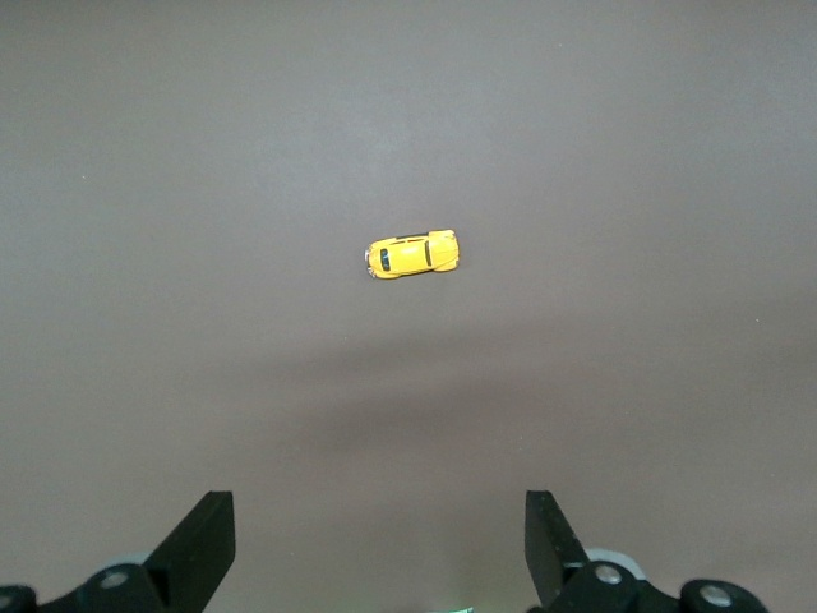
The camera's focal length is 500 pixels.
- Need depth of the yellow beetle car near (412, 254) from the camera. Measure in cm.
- Approximately 56.8 centimetres.
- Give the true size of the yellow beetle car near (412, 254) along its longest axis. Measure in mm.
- I make the yellow beetle car near (412, 254) about 111 millimetres.
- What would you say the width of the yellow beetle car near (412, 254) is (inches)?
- roughly 1.7 inches
